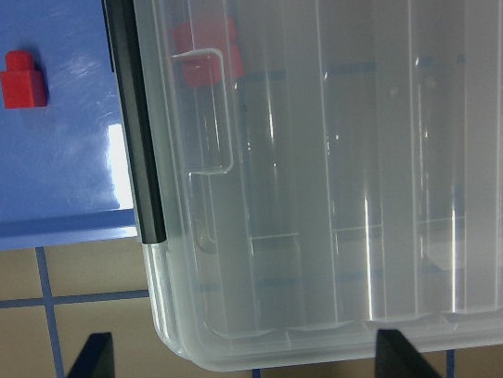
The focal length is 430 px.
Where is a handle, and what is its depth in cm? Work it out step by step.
Location: (118, 2)
Edges: (122, 114), (147, 111)
Apparent size = √((147 - 122)² + (114 - 111)²) = 25 px
Real size ≈ 1.7 cm
Distance = focal length × real size / apparent size = 430 × 1.7 / 25 = 29.2 cm
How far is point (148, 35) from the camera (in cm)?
28.1
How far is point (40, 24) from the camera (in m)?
0.442
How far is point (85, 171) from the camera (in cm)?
47.2
